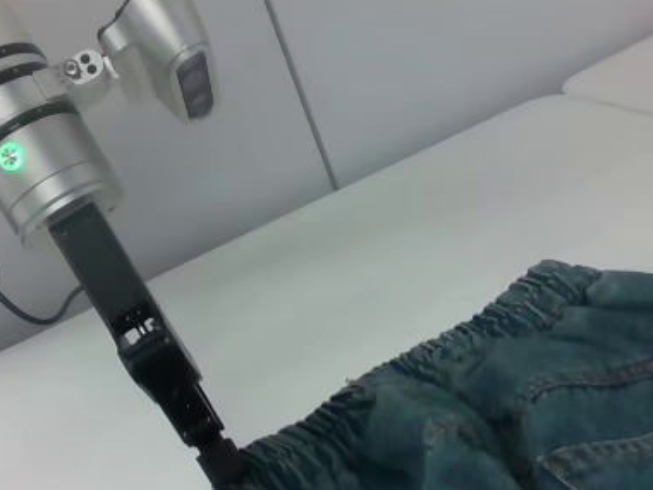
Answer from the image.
Operator: Determine whether the point at (591, 16) is located at a distance greater than 500 mm from the camera. (Y/N)
Robot: Y
Operator: camera to the point at (358, 196) distance pls
Robot: roughly 851 mm
Operator: what is distance between the point at (69, 294) and the point at (643, 191)
Robot: roughly 460 mm
Operator: Can you tell me whether the point at (439, 117) or the point at (598, 232) is closer to the camera?
Robot: the point at (598, 232)
Operator: Find the depth of the point at (643, 191).
Robot: roughly 674 mm
Operator: Depth difference? the point at (69, 294) vs. the point at (591, 291).
Robot: roughly 323 mm
Operator: How far apart, point to point, are the point at (591, 16) and the point at (598, 232)?
Robot: roughly 339 mm
